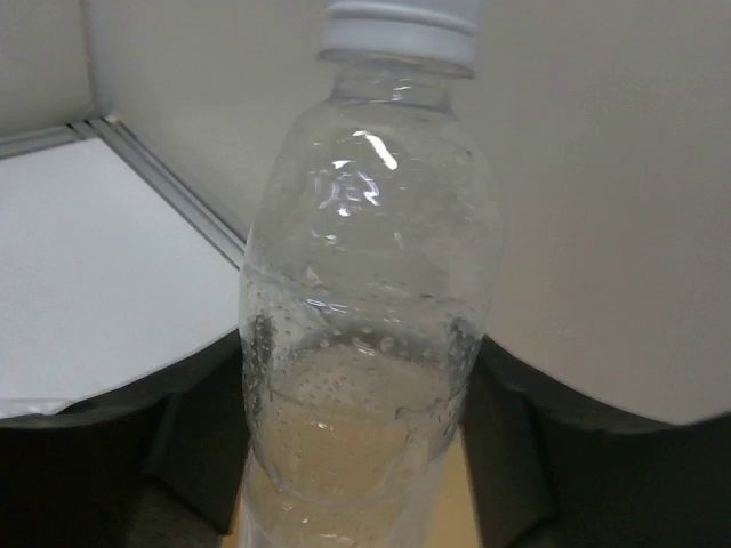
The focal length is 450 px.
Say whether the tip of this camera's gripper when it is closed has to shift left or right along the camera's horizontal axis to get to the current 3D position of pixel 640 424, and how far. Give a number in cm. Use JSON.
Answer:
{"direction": "right", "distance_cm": 4.5}

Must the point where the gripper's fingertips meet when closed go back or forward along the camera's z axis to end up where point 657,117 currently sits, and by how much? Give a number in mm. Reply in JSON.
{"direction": "forward", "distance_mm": 184}

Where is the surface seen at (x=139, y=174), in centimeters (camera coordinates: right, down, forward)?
(-39.9, -16.4, 75.2)

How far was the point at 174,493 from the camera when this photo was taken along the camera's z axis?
0.081 m

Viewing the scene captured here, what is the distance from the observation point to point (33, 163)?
68.6cm

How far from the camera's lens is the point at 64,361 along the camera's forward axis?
0.520 metres

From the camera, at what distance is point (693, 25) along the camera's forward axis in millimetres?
300

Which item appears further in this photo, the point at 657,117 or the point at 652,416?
the point at 652,416

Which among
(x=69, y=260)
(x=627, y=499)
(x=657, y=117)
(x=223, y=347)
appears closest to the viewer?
(x=627, y=499)

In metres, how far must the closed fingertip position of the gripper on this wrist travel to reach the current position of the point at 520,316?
0.374

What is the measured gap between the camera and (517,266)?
0.459 m

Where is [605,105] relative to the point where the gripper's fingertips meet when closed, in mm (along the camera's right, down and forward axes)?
(187, -149, 200)

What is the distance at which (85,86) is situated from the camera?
2.523ft

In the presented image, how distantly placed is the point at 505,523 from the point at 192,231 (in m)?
0.713

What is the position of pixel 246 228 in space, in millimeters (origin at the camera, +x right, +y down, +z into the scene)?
(-210, -68, 727)

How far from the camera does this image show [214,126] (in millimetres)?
658

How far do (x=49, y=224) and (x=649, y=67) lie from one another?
733mm

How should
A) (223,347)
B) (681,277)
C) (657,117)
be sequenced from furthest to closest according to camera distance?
(681,277) → (657,117) → (223,347)

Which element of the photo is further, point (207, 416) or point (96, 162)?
point (96, 162)

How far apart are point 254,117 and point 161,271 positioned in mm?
258

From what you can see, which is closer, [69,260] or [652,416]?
[652,416]

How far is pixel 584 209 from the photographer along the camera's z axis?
1.292 ft

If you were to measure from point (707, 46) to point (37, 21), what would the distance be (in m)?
0.834

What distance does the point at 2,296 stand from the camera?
1.776ft

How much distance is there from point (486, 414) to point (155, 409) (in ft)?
0.226

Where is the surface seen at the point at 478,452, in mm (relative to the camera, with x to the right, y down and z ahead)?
(25, 45, 111)

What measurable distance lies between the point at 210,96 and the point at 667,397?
0.666 m
